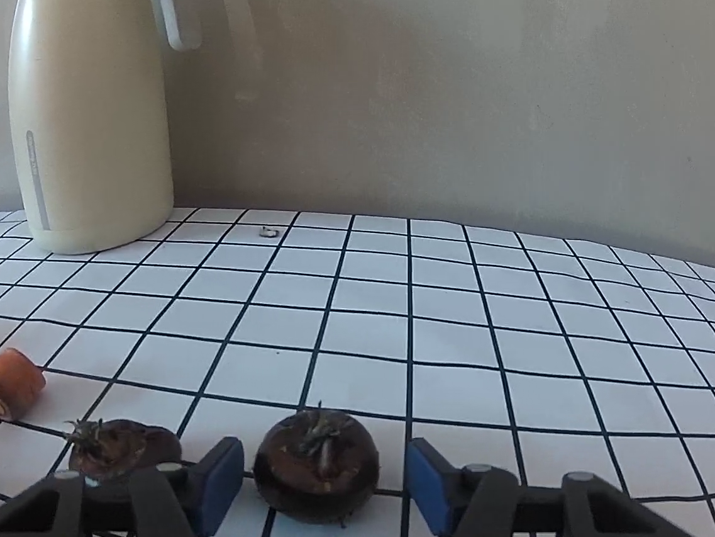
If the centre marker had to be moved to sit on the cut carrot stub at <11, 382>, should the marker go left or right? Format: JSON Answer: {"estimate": "left"}
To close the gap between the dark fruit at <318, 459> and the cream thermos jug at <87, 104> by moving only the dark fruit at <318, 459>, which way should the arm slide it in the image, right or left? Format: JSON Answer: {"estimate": "left"}
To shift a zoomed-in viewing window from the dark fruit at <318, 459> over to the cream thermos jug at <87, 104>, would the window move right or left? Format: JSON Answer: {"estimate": "left"}
